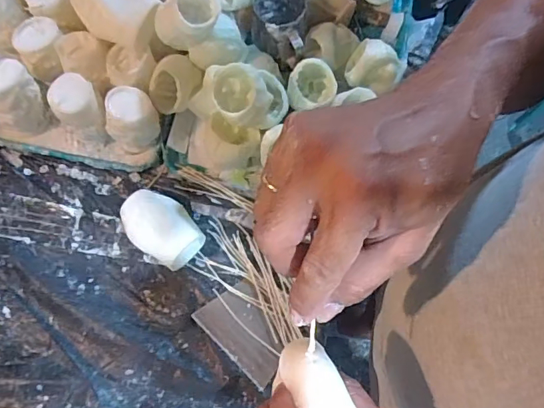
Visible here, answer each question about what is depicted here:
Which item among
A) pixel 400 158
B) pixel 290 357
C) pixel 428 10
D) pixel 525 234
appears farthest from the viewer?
pixel 428 10

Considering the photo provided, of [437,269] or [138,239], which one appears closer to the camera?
[437,269]

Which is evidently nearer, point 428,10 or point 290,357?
point 290,357

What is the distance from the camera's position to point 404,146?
0.714ft

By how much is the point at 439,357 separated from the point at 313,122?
0.165 meters

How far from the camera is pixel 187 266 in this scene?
0.678 metres

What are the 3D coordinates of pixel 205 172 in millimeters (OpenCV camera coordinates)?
(-102, -48, 727)

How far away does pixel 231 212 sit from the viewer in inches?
27.52

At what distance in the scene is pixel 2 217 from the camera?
0.699 m

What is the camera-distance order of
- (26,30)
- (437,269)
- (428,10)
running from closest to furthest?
(437,269) → (26,30) → (428,10)

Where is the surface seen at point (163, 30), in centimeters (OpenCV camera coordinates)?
(-14.7, -23.3, 64.9)

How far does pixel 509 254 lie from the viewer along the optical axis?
0.811ft

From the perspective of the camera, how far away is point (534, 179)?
0.831 feet

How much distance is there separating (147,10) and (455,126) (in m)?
0.547

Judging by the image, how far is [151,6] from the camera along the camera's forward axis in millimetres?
658

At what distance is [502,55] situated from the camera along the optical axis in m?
0.269

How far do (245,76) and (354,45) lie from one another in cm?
20.9

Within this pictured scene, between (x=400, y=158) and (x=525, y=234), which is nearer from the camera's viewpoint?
(x=400, y=158)

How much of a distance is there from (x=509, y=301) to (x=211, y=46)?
0.553 metres

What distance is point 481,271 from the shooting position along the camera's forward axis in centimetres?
26.1

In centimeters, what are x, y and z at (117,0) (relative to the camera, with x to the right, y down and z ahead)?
(-20.8, -27.2, 65.0)

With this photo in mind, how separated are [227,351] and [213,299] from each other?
77 mm

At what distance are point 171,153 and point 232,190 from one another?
11.6 centimetres
